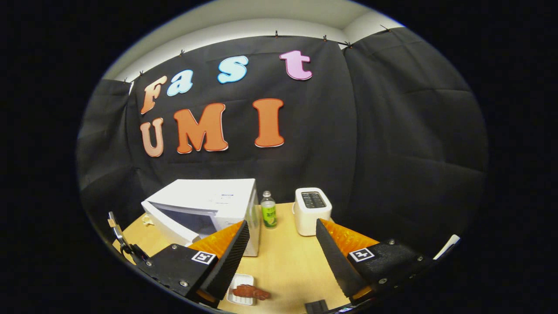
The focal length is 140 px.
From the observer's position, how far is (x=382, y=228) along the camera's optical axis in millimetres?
570

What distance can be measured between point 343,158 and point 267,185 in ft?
1.725

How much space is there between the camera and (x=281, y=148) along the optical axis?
2.618 ft

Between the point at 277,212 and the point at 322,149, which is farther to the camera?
the point at 322,149

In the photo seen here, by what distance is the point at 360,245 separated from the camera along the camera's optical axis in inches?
3.11

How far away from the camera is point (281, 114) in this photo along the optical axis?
749 mm

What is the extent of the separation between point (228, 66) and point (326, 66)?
25.27 inches

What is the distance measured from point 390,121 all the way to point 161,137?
55.70 inches

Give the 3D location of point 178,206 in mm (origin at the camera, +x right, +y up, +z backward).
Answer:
(-335, -170, -342)

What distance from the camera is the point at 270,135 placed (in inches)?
30.32

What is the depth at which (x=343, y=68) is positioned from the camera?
69.7cm

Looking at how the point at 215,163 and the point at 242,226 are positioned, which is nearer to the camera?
the point at 242,226

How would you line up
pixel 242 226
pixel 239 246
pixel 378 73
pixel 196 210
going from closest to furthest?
pixel 239 246
pixel 242 226
pixel 196 210
pixel 378 73

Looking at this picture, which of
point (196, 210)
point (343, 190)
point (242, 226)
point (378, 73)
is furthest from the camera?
point (343, 190)

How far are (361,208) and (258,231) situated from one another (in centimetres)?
70.3

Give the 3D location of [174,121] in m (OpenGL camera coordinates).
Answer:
(-0.677, 0.281, -0.663)

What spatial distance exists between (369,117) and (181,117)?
1176 millimetres

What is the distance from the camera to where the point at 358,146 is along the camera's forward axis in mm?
837

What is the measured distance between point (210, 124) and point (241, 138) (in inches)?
8.28

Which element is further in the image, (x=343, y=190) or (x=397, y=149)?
(x=343, y=190)

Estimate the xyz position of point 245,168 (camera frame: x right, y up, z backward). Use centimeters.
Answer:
(-20.7, -5.8, -79.9)

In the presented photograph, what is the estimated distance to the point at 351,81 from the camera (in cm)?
74.1

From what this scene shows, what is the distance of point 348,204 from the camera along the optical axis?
0.925m
